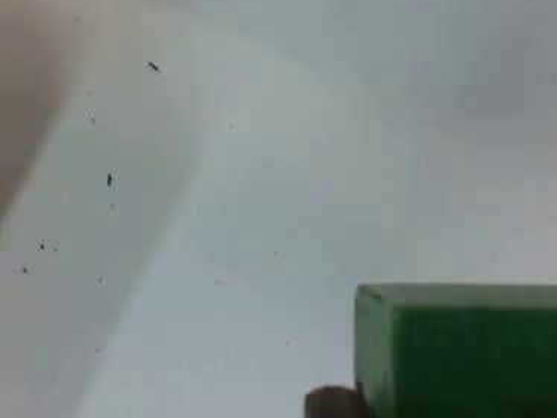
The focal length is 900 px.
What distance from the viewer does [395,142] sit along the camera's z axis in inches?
11.45

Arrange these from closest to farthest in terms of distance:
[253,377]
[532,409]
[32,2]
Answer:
[532,409], [253,377], [32,2]

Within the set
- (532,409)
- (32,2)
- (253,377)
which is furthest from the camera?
(32,2)

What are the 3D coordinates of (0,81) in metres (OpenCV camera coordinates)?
(-0.095, -0.044, 0.304)

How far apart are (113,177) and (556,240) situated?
140 millimetres

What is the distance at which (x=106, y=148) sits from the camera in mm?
299

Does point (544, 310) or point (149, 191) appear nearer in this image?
point (544, 310)

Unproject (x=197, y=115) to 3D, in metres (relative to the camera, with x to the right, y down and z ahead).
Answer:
(-0.027, -0.031, 0.297)

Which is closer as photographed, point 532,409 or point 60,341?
point 532,409

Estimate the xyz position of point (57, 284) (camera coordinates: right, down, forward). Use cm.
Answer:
(-7.3, 2.5, 29.5)

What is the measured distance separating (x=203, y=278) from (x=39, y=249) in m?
0.056

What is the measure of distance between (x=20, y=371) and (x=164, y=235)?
0.065 meters

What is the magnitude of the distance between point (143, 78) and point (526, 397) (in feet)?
0.742

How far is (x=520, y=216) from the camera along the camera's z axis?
28.5 centimetres

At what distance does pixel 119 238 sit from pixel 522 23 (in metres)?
0.145

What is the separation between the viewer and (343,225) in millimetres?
289

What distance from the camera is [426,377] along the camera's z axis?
0.313 ft

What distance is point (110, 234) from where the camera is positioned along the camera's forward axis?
0.295 m

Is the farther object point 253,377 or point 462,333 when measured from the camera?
point 253,377

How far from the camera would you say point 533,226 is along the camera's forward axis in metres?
0.284

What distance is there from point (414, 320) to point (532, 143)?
203mm

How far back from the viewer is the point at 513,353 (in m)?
0.095

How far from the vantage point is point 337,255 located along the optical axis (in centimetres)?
28.8
